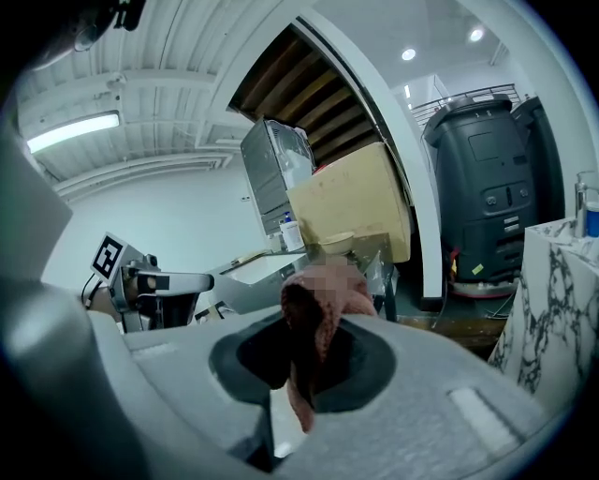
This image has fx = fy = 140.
[request] If you stretched a string from the point at [227, 255] straight to the point at [281, 255], how long would it be in cm? No need to be exact. Reply in plain English.
[reply] As the crow flies, the point at [227, 255] to the point at [281, 255] is 218 cm.
[request] Which would the camera see as farther away: the point at [271, 128] or the point at [281, 255]? Reply in plain English.
[reply] Comparing the point at [271, 128] with the point at [281, 255], the object at greater depth is the point at [271, 128].
[request] I need to know which of the point at [266, 194] and the point at [342, 157] is farther from the camera. Reply in plain English.
[reply] Comparing the point at [266, 194] with the point at [342, 157], the object at greater depth is the point at [342, 157].
[request] Is the point at [245, 142] more distant from the camera than 52 cm?
[reply] Yes
[request] What's the distance from my viewpoint to the point at [227, 255] in cm? No need to be exact. Reply in plain English.
[reply] The range from the camera to the point at [227, 255] is 250 cm.
[request] The point at [426, 208] closer than 100 cm to the lens?
[reply] Yes
[request] For the log: distance between the point at [342, 157] and the point at [426, 208] in cm? No need to be exact. Reply in plain English.
[reply] A string stretched from the point at [342, 157] to the point at [426, 208] would measure 211 cm.
